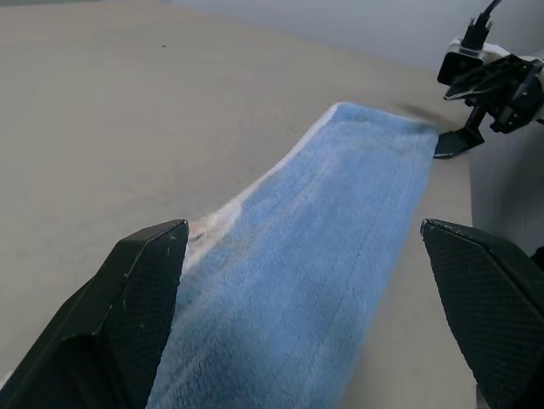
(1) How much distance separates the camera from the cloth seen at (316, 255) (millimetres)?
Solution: 202
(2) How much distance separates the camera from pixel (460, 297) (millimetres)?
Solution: 83
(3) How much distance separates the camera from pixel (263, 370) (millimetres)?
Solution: 140
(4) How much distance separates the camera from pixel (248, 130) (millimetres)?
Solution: 335
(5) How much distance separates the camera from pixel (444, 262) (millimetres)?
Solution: 92
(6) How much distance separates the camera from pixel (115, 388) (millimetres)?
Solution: 62
